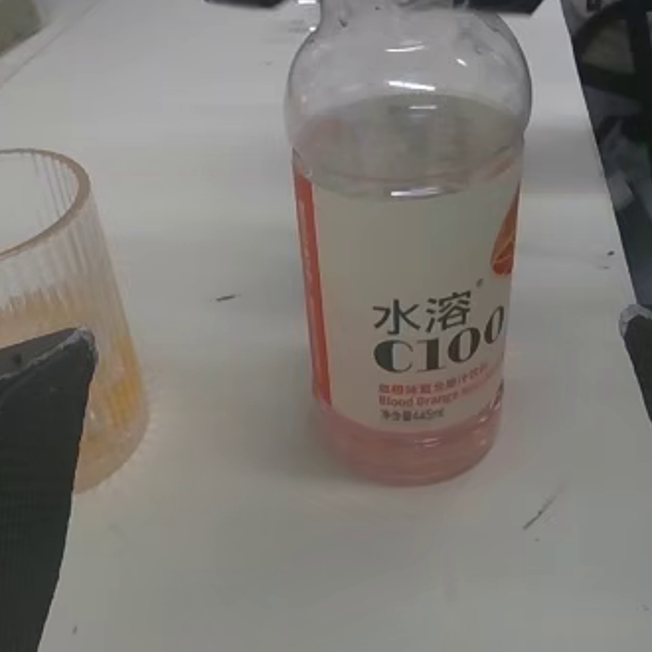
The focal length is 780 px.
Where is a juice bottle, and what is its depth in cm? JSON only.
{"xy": [409, 85], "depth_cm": 17.5}
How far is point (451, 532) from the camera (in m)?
0.224
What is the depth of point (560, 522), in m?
0.223
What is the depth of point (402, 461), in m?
0.233
